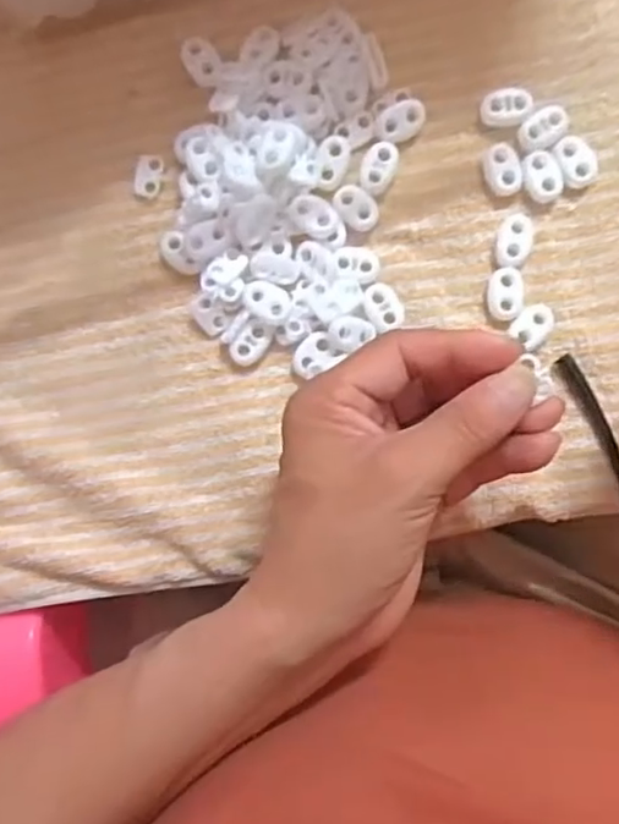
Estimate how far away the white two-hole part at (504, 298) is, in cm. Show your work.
Edge pixels: (504, 267), (504, 322)
Real size ~ 2.4 cm
Size in the image = 322 - 267 = 55 px
Focal length ~ 730 px
Depth = focal length * real size / size in the image = 730 * 2.4 / 55 = 31.9 cm
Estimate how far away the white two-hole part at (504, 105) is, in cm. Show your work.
Edge pixels: (479, 107), (534, 107)
Real size ~ 2.4 cm
Size in the image = 534 - 479 = 55 px
Depth = focal length * real size / size in the image = 730 * 2.4 / 55 = 31.9 cm
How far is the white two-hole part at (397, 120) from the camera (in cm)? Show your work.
Edge pixels: (375, 120), (425, 120)
Real size ~ 2.2 cm
Size in the image = 425 - 375 = 50 px
Depth = focal length * real size / size in the image = 730 * 2.2 / 50 = 32.1 cm
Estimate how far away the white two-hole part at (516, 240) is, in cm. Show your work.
Edge pixels: (515, 213), (515, 268)
Real size ~ 2.4 cm
Size in the image = 268 - 213 = 55 px
Depth = focal length * real size / size in the image = 730 * 2.4 / 55 = 31.9 cm
